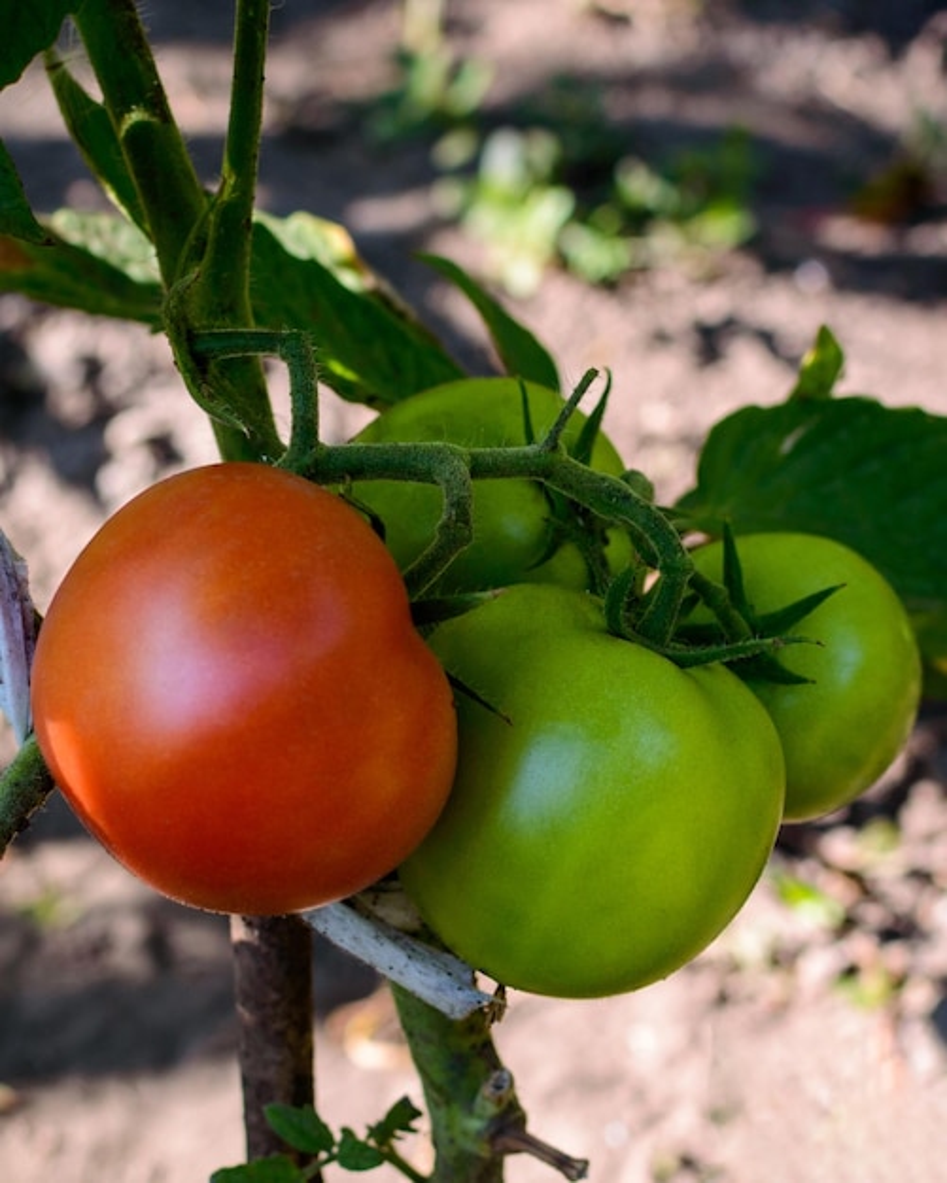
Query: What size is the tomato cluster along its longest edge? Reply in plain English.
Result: The maximum extent of the tomato cluster is roughly 6.0 inches.
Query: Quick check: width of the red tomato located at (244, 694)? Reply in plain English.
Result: In reality, the red tomato located at (244, 694) is 2.9 inches wide.
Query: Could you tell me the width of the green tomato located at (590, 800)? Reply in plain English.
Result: The green tomato located at (590, 800) is approximately 2.9 inches in width.
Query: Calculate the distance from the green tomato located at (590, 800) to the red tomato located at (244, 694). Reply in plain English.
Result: The green tomato located at (590, 800) and the red tomato located at (244, 694) sit about 2.7 inches from each other.
